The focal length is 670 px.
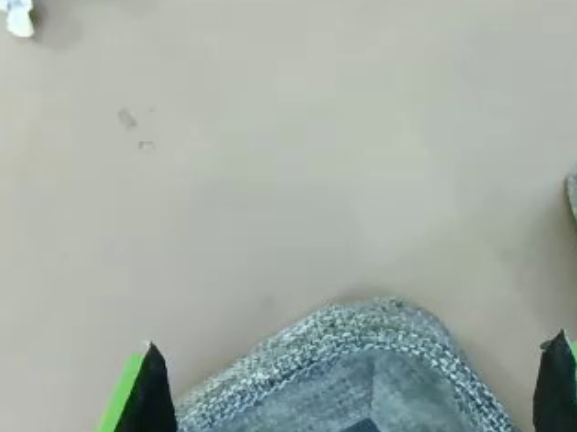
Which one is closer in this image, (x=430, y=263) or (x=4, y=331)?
(x=430, y=263)

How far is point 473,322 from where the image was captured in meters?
0.23

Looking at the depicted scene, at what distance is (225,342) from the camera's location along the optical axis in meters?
0.25

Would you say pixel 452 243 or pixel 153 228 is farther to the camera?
pixel 153 228

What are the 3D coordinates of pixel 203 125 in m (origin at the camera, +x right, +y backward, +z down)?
(-0.033, -0.255, -0.035)

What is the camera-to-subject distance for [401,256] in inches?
9.33

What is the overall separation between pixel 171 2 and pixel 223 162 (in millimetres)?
71

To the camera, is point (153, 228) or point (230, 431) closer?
point (230, 431)

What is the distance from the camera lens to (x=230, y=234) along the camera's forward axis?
25.0cm

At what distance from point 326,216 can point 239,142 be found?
0.04 meters

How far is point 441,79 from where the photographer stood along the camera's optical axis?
0.24 metres

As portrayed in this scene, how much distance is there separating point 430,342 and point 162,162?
144mm

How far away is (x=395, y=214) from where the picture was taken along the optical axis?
23.8cm

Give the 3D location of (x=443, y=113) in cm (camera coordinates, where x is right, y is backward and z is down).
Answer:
(5.7, -23.7, -3.7)

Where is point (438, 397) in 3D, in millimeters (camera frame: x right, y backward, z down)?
(50, -217, 62)

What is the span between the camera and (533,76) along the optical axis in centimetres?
23.1

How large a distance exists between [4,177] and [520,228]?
0.695 ft

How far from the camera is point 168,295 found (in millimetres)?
253

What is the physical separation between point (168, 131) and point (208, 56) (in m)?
0.03

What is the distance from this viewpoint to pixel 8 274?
268mm

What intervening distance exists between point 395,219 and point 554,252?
5.9 cm
